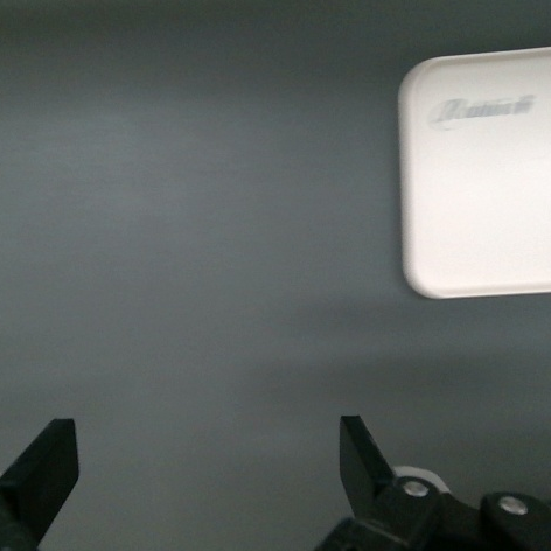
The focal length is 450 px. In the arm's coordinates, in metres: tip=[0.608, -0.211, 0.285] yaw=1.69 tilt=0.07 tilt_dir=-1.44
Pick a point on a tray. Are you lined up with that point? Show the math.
Tray: at (509, 165)
Going straight down, the gripper lands at: (248, 311)
Error right in the picture: about 0.246 m
Error up in the picture: about 0.139 m
Picture right, in the arm's axes = (cos(yaw), sin(yaw)) = (cos(1.69), sin(1.69)) = (-0.119, 0.993)
Picture up, in the arm's axes = (-sin(yaw), cos(yaw)) = (-0.993, -0.119)
Move = error right * picture right + error up * picture up = 0.246 * (-0.119, 0.993) + 0.139 * (-0.993, -0.119) = (-0.167, 0.228) m
Target = tip + move = (0.608, -0.211) + (-0.167, 0.228) = (0.441, 0.017) m
Length of the move = sqrt((-0.167)^2 + 0.228^2) = 0.283 m
Lined up (within 0.02 m)? 0.283 >= 0.02, so no
